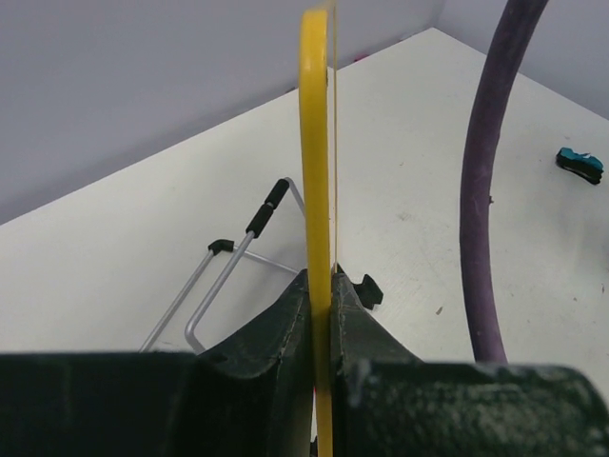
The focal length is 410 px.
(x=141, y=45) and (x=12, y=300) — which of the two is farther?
(x=141, y=45)

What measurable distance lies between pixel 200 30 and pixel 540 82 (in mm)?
792

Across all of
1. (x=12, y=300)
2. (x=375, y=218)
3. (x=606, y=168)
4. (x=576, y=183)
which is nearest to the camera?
(x=12, y=300)

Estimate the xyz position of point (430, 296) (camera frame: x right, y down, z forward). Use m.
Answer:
(0.133, 0.071, 0.421)

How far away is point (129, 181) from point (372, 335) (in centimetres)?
41.9

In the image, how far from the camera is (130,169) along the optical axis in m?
0.46

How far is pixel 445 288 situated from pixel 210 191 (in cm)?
27.7

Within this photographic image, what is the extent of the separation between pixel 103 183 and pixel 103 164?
26 millimetres

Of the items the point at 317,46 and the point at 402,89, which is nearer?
the point at 317,46

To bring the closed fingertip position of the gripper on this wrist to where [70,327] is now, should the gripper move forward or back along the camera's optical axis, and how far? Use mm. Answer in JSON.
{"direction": "forward", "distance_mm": 188}

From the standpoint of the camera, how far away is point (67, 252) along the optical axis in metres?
0.38

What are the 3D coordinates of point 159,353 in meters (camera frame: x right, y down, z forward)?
(-0.012, 0.011, 0.036)

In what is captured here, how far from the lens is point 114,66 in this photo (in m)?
0.40

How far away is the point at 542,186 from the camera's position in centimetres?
59.9

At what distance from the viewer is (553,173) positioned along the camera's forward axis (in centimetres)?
62.9

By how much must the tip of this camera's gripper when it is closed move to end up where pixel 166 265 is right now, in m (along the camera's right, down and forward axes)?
(-0.134, 0.015, 0.242)

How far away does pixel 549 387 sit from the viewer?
0.102 feet

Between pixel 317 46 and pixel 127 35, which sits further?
pixel 127 35

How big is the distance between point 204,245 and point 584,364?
0.41 m

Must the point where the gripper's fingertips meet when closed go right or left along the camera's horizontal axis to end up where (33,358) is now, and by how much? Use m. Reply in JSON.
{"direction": "left", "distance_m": 0.030}

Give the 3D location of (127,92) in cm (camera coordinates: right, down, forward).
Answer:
(-17.5, -13.5, 42.4)

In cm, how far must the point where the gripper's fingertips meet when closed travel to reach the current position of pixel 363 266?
28.8

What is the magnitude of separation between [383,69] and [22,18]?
0.57m

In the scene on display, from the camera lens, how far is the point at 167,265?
39.1 cm

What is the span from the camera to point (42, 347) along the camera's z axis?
1.063 ft

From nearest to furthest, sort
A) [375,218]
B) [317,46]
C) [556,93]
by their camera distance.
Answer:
[317,46], [375,218], [556,93]

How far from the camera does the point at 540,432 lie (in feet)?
0.09
